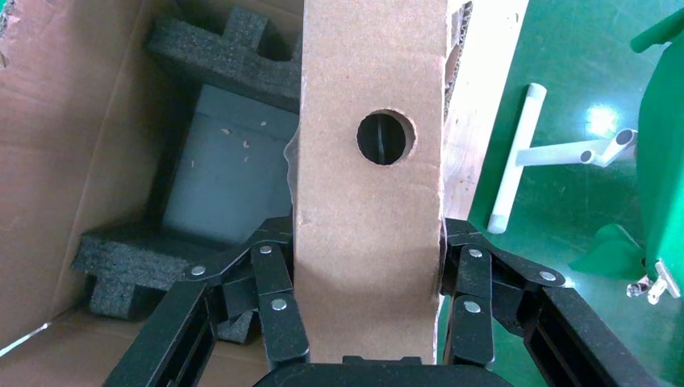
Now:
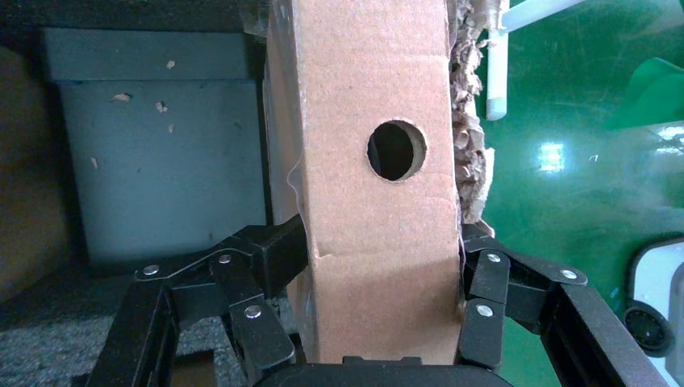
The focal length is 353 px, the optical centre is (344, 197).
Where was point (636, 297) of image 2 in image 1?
out of view
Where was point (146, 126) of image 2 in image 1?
[232, 153]
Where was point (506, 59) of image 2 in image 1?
[515, 186]
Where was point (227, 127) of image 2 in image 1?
[280, 170]
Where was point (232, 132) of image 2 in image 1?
[282, 174]
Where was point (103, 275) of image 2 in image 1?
[166, 234]
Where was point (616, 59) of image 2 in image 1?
[613, 218]
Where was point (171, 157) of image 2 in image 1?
[239, 176]
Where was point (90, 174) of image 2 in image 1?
[188, 170]
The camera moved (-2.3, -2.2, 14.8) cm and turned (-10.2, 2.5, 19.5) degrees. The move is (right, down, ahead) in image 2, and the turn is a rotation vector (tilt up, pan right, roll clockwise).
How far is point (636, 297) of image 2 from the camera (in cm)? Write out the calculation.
Match in image 1: out of view, so can't triangulate
Depth ~ 134.0 cm
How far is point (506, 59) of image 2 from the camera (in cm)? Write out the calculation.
Match in image 1: (515, 186)
Lens distortion: small
Without the rotation = (515, 186) rotated by (10.2, -2.5, -19.5) degrees = (478, 69)
Parallax in x = 478 - 506 = -28 px
Pixels from centre = 478 - 344 = 134 px
Depth = (focal length * move right - pixels from centre * move ahead) / parallax = (353 * (-2.3) - 134 * 14.8) / (-28) = (-811.9 - 1983.2) / (-28) = -2795.1 / (-28) = 99.8 cm
